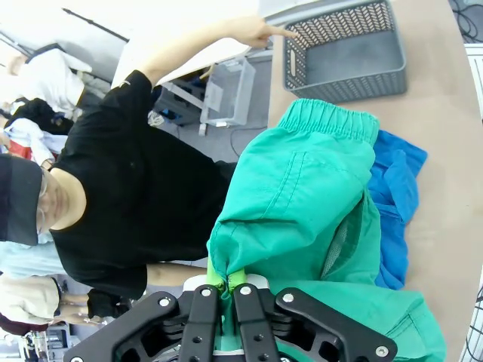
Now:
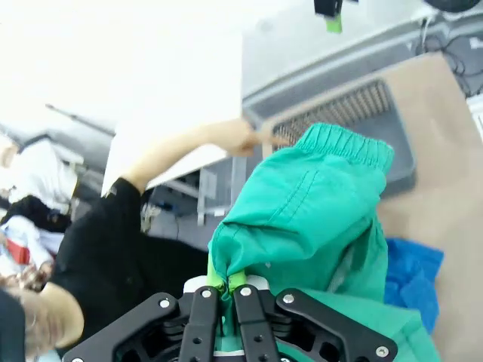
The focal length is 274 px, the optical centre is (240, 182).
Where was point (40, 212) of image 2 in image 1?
[45, 115]
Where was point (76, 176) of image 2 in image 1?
[83, 84]
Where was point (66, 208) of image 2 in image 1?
[70, 114]
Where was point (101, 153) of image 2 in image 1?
[109, 65]
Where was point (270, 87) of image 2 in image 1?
[286, 13]
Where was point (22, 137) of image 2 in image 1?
[32, 47]
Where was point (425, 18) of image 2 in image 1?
out of view
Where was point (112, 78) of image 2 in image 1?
out of view
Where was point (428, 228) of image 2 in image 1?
[414, 128]
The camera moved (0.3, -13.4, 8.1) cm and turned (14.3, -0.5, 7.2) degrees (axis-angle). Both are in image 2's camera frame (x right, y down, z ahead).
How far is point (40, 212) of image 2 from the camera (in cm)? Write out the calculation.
Match in image 1: (45, 115)
Lens distortion: too large to triangulate
Estimated depth ≈ 187.5 cm
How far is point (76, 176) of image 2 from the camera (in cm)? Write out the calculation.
Match in image 1: (83, 84)
Lens distortion: too large to triangulate
Estimated depth ≈ 263.8 cm
